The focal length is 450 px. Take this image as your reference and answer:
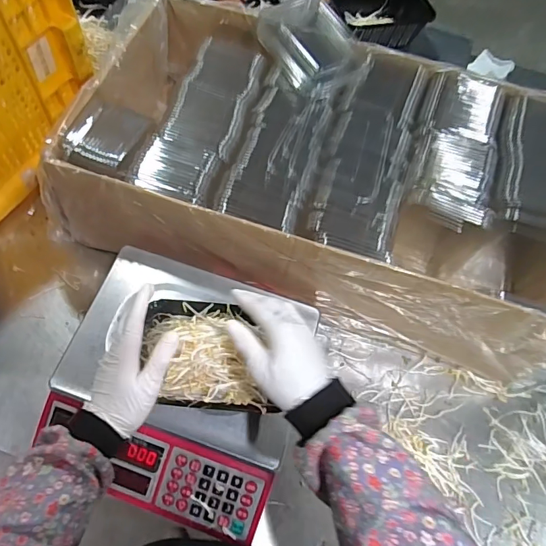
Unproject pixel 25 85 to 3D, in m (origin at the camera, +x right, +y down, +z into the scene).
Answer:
(-0.377, -0.284, 0.648)

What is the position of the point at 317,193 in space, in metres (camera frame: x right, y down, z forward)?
(0.057, -0.109, 0.626)

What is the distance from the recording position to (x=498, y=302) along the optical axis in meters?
0.570

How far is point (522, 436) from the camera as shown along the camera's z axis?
27.17 inches

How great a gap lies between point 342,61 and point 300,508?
652mm

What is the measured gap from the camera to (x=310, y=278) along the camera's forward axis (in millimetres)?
617

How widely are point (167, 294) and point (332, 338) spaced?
274 millimetres

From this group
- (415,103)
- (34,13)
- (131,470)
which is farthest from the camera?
(415,103)

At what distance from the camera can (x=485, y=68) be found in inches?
42.34

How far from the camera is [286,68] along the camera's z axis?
752mm

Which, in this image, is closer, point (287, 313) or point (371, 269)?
point (287, 313)

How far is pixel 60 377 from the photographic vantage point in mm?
530

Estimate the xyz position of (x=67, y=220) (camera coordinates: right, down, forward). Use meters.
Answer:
(-0.323, -0.082, 0.671)

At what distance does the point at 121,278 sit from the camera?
59.8 centimetres

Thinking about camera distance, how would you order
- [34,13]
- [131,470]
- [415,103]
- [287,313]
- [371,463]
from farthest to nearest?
1. [415,103]
2. [34,13]
3. [131,470]
4. [287,313]
5. [371,463]

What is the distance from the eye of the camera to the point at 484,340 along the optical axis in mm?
629

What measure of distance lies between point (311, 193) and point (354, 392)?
30.0 cm

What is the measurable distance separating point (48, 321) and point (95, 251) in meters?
0.140

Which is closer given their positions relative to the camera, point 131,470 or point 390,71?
point 131,470

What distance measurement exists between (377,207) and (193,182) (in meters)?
0.256

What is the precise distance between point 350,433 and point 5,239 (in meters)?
0.644

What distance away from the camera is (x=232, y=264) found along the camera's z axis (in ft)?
2.107
